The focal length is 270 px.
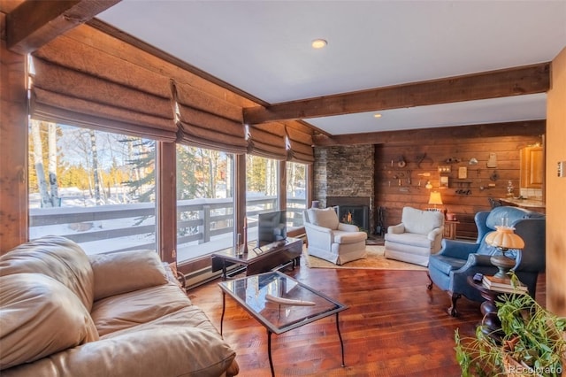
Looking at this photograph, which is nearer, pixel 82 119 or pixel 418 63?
pixel 82 119

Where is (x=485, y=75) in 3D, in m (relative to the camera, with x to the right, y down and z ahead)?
(2.05, -1.14, 2.75)

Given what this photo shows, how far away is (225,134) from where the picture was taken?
364 cm

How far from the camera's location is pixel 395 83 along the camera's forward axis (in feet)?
10.1

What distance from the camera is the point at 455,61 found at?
253 centimetres

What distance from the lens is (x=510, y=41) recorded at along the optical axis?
2170 mm

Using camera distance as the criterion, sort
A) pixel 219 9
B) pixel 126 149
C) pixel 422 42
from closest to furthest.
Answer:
pixel 219 9
pixel 422 42
pixel 126 149

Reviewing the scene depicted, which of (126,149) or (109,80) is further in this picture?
(126,149)

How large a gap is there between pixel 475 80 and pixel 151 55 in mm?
3272

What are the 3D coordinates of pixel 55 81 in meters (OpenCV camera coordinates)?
(-1.67, -0.78, 2.00)

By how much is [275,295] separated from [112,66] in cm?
239

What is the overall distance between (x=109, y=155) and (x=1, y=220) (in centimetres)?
100

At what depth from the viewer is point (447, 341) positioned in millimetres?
2303

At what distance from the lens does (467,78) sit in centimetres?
283

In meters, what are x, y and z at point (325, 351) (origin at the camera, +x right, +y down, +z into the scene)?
(0.33, 1.27, 2.13)

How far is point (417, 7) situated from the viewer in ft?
5.85

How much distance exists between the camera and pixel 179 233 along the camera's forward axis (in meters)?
3.34

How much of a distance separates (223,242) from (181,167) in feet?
4.44

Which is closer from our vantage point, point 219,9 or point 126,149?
point 219,9

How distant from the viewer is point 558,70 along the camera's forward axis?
2.38 metres

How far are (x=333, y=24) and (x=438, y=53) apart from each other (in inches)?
42.1

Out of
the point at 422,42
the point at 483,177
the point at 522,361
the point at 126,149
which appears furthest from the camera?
the point at 483,177

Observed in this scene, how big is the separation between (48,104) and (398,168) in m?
6.64
